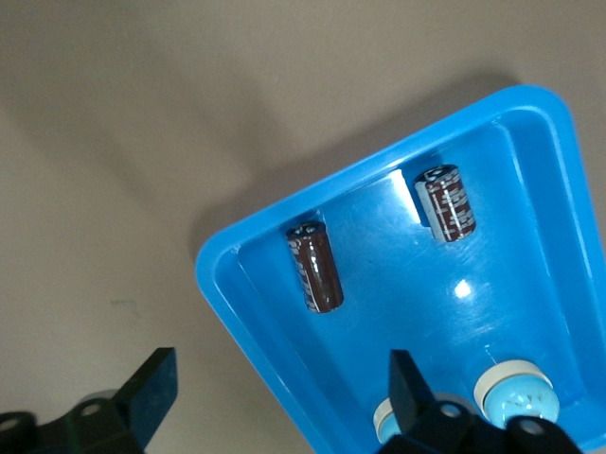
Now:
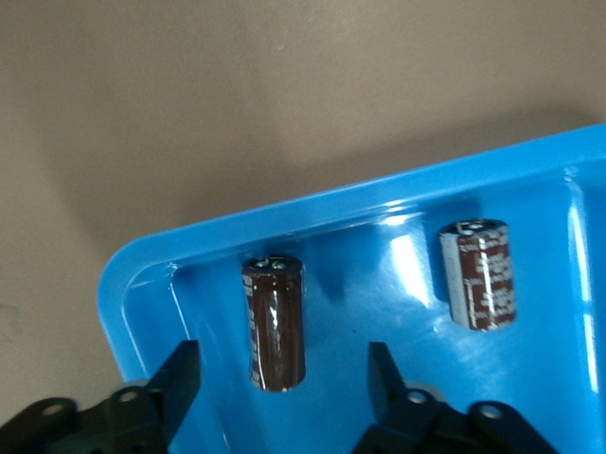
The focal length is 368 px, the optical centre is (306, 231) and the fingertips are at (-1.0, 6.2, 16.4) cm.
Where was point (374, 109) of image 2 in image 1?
[351, 105]
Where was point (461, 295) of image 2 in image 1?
[436, 221]
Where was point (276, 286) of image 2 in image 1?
[312, 243]
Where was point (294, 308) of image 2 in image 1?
[327, 255]
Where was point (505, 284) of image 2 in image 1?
[463, 207]
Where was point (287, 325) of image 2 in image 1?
[325, 267]
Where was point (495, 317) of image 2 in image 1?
[461, 230]
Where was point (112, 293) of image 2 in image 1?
[205, 275]
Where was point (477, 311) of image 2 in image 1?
[449, 229]
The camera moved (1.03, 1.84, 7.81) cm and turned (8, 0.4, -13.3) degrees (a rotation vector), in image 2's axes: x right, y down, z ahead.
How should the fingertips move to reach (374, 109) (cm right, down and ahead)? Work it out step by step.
In image 1: (351, 105)
Lens distortion: small
Without the rotation = (351, 105) rotated by (-8, -0.4, 13.3) degrees = (368, 173)
Parallax in y = 173 − 109 = 64 px
Pixels from centre = 173 − 231 = -58 px
Depth = (focal length × move down − pixels from centre × move ahead) ÷ parallax = (368 × 1.84 − (-58) × 7.81) ÷ 64 = (677.12 − (-452.98)) ÷ 64 = 1130.1 ÷ 64 = 17.7 cm
Right of the camera = (x − centre x) × depth ÷ focal length = (374 − 306) × 17.7 ÷ 368 = 3.3 cm
Down from the camera = (y − centre y) × depth ÷ focal length = (109 − 231) × 17.7 ÷ 368 = -5.9 cm
From the fingertips = (right, down, depth) − fingertips = (3.3, -5.9, 17.7) − (-1.0, 6.2, 16.4) = (4.3, -12.1, 1.3) cm
Would the fingertips close on that exact spot? no
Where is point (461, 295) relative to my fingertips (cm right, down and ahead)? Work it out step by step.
In image 1: (436, 221)
Lens distortion: small
Without the rotation = (436, 221) rotated by (-8, -0.4, 13.3) degrees = (427, 302)
Parallax in x = 427 − 461 = -34 px
Pixels from centre = 427 − 306 = 121 px
Depth = (focal length × move right − pixels from centre × move ahead) ÷ parallax = (368 × 1.03 − 121 × 7.81) ÷ (-34) = (379.04 − 945.01) ÷ (-34) = -565.97 ÷ (-34) = 16.6 cm
Right of the camera = (x − centre x) × depth ÷ focal length = (461 − 306) × 16.6 ÷ 368 = 7.0 cm
Down from the camera = (y − centre y) × depth ÷ focal length = (295 − 231) × 16.6 ÷ 368 = 2.9 cm
From the fingertips = (right, down, depth) − fingertips = (7.0, 2.9, 16.6) − (-1.0, 6.2, 16.4) = (8.0, -3.3, 0.2) cm
Would the fingertips close on that exact spot? no
